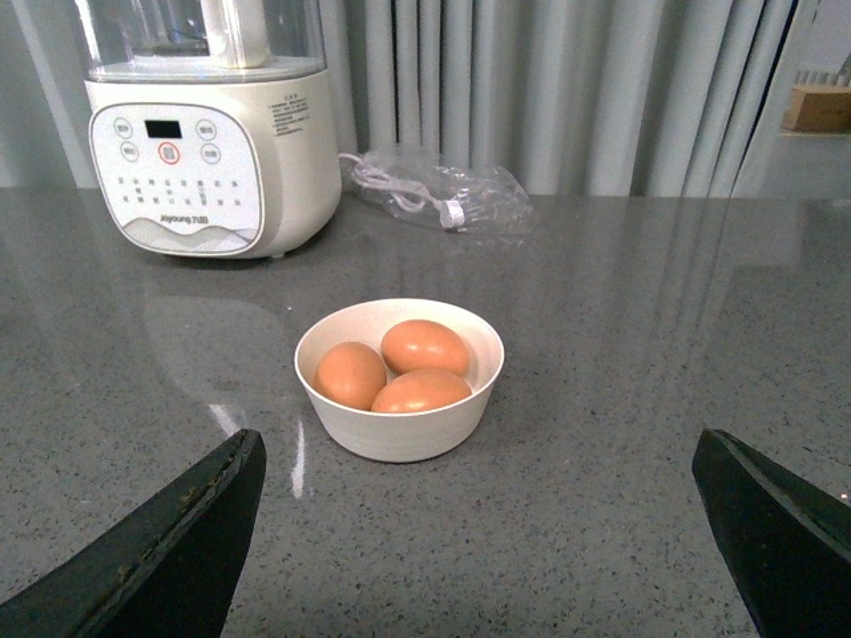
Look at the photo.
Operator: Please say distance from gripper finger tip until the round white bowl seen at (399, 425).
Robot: 0.164 metres.
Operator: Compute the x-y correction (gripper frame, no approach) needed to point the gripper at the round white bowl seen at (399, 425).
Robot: 0.022 metres to the left and 0.103 metres down.
